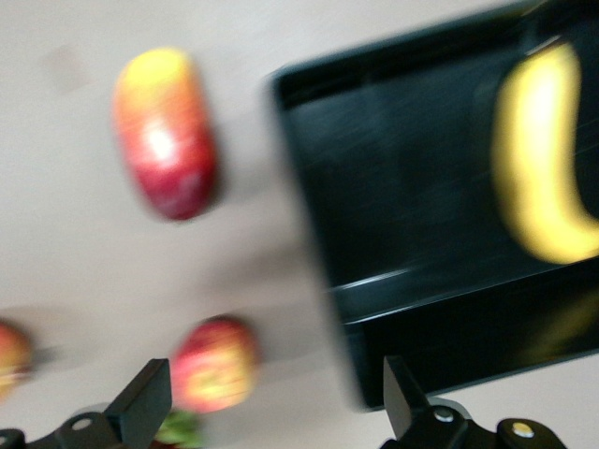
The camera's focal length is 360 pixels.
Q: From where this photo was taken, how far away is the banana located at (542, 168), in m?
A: approx. 0.285 m
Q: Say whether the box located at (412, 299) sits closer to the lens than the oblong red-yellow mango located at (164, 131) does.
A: no
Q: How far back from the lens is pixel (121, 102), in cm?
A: approx. 23.7 cm
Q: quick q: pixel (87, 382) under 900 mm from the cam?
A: yes
